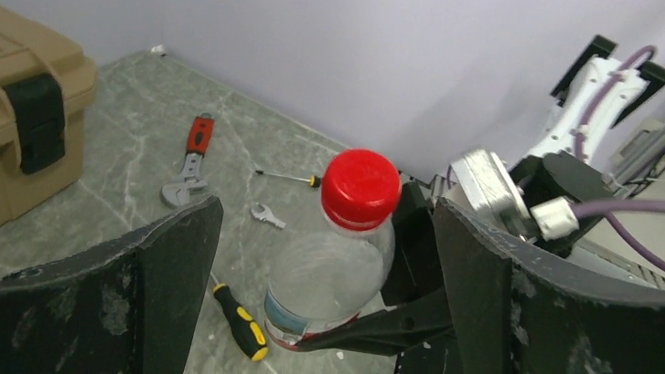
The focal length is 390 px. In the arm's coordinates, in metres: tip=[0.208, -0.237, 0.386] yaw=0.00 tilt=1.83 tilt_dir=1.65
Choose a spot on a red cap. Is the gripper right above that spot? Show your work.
Red cap: at (361, 180)
Where the gripper would land: (326, 203)
Offset right in the picture ≈ 0.011 m
Offset up in the picture ≈ 0.006 m
Picture right, in the arm's axes = (cos(yaw), sin(yaw)) = (cos(0.00), sin(0.00)) = (1.000, 0.000)
Picture up, in the arm's axes = (-sin(yaw), cos(yaw)) = (0.000, 1.000)
Move = offset right · picture right + offset up · picture up = 0.011 · (1.000, 0.000) + 0.006 · (0.000, 1.000) = (0.011, 0.006) m
Target = tip + move = (0.208, -0.237) + (0.011, 0.006) = (0.219, -0.231) m
Distance to move = √(0.011² + 0.006²) = 0.013 m
Lined up (within 0.02 m)? 0.013 < 0.02, so yes
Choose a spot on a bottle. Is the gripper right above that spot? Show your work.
Bottle: at (331, 266)
Where the gripper would land: (326, 203)
Offset right in the picture ≈ 0.019 m
Offset up in the picture ≈ 0.020 m (measured in the arm's xy plane; from this camera angle, the point appears below the landing spot)
Picture right, in the arm's axes = (cos(yaw), sin(yaw)) = (cos(0.00), sin(0.00)) = (1.000, 0.000)
Picture up, in the arm's axes = (-sin(yaw), cos(yaw)) = (0.000, 1.000)
Move = offset right · picture right + offset up · picture up = 0.019 · (1.000, 0.000) + 0.020 · (0.000, 1.000) = (0.019, 0.020) m
Target = tip + move = (0.208, -0.237) + (0.019, 0.020) = (0.227, -0.217) m
Distance to move = √(0.019² + 0.020²) = 0.028 m
Lined up (within 0.02 m)? 0.028 ≥ 0.02, so no
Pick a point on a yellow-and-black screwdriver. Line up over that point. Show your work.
Yellow-and-black screwdriver: at (245, 328)
Where the gripper would land: (326, 203)
Offset right in the picture ≈ -0.003 m
Offset up in the picture ≈ 0.141 m (measured in the arm's xy plane; from this camera angle, the point appears below the landing spot)
Picture right, in the arm's axes = (cos(yaw), sin(yaw)) = (cos(0.00), sin(0.00)) = (1.000, 0.000)
Picture up, in the arm's axes = (-sin(yaw), cos(yaw)) = (0.000, 1.000)
Move = offset right · picture right + offset up · picture up = -0.003 · (1.000, 0.000) + 0.141 · (0.000, 1.000) = (-0.003, 0.141) m
Target = tip + move = (0.208, -0.237) + (-0.003, 0.141) = (0.205, -0.096) m
Distance to move = √((-0.003)² + 0.141²) = 0.141 m
Already lined up (within 0.02 m)? 0.141 ≥ 0.02, so no
